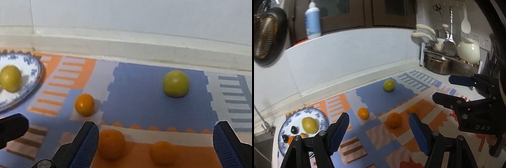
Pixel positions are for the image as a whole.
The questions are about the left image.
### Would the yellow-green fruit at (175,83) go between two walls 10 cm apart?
yes

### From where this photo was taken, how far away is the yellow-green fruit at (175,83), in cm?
Somewhere near 34.9 cm.

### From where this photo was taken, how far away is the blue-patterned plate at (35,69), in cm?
The camera is 37.4 cm from the blue-patterned plate at (35,69).

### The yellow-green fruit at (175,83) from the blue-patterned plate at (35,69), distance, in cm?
Just about 28.6 cm.

